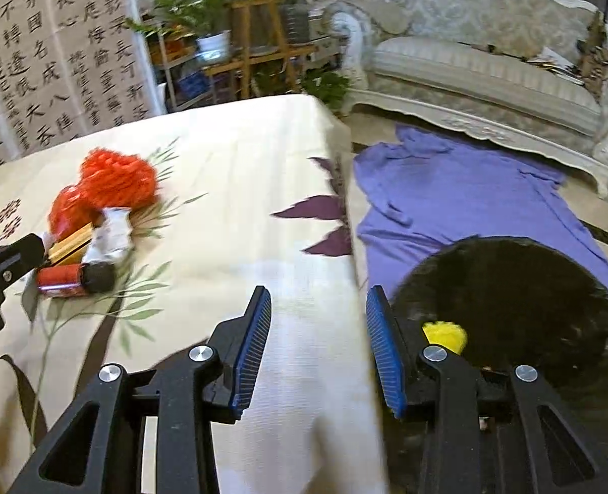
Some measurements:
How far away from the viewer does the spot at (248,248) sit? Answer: approximately 21.1 centimetres
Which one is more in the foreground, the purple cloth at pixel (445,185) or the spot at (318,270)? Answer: the spot at (318,270)
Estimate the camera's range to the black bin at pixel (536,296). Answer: approximately 28.2 centimetres
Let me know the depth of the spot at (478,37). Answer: approximately 140.1 centimetres
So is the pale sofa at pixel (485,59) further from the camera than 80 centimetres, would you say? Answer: yes
